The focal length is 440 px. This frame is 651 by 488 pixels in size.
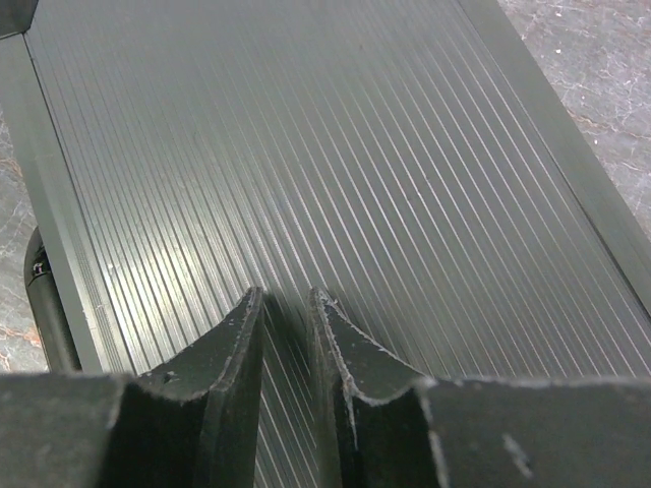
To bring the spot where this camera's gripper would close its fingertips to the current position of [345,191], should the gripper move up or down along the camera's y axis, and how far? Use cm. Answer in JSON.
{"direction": "up", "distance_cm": 3.6}

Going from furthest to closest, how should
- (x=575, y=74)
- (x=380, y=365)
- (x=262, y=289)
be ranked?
(x=575, y=74) → (x=262, y=289) → (x=380, y=365)

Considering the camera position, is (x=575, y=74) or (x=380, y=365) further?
(x=575, y=74)

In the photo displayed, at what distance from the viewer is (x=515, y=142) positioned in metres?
0.166

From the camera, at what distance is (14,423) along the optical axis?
1.16 inches

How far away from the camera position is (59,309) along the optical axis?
0.734 feet

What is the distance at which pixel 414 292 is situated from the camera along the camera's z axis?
15.2 centimetres

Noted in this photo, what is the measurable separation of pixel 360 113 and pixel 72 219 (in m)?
0.113

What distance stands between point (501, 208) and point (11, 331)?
26.7 cm

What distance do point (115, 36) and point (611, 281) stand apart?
206 mm

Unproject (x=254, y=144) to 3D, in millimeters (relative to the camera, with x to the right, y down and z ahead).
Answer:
(-26, -37, 162)

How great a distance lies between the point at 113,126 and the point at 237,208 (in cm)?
5.9

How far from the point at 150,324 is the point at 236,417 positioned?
8.5cm

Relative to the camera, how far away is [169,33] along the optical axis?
17.1 cm

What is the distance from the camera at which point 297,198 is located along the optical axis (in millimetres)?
158

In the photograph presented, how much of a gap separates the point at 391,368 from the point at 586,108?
0.265m

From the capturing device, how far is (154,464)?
4.1 cm

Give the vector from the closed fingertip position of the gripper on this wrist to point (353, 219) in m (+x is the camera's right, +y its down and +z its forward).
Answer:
(0.023, -0.026, 0.008)

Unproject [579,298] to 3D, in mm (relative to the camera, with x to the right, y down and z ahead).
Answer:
(85, 18, 154)

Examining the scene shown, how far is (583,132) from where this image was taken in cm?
27.4

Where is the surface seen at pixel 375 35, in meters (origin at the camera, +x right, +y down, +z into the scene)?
(0.019, -0.082, 0.174)

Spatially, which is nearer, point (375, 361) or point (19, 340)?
point (375, 361)

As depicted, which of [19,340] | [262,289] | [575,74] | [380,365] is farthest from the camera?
[575,74]

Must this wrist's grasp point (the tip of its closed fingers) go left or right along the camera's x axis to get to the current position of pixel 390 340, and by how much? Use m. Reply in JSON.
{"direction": "right", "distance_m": 0.035}

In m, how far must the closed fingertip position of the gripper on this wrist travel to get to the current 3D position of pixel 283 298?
0.002

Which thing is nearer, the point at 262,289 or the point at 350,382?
the point at 350,382

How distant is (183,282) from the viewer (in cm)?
14.9
